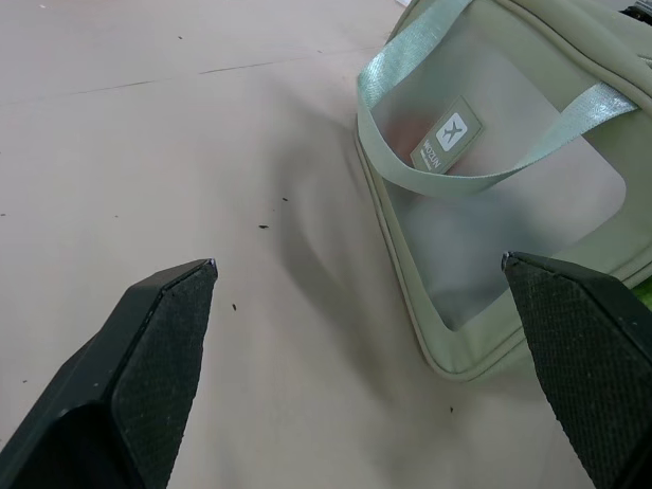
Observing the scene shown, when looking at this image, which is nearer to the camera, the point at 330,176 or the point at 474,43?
the point at 474,43

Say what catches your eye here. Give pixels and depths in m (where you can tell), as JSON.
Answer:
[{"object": "small sewn label", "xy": [450, 133], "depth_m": 0.246}, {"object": "webbing handle", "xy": [452, 179]}]

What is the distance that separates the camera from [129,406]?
0.06 metres

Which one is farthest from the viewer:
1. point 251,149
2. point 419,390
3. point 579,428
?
point 251,149

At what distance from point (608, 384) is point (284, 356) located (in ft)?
0.46

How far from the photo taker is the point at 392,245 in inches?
9.94

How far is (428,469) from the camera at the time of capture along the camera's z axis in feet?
0.57

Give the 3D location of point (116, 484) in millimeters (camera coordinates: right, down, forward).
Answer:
(-31, 36, 60)

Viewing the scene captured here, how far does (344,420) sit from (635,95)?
170 mm

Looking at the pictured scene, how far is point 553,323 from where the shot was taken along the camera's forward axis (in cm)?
8.2

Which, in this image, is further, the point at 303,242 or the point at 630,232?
the point at 303,242

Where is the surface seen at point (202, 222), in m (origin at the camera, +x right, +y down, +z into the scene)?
(-0.066, -0.012, 0.225)

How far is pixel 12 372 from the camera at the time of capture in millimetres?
145

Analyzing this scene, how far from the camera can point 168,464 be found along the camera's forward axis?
7.1cm

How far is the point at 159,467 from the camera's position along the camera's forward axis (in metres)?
0.07

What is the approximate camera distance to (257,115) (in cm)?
31.1

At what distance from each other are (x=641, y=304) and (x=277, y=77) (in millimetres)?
345

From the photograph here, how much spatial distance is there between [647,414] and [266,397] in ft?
0.45
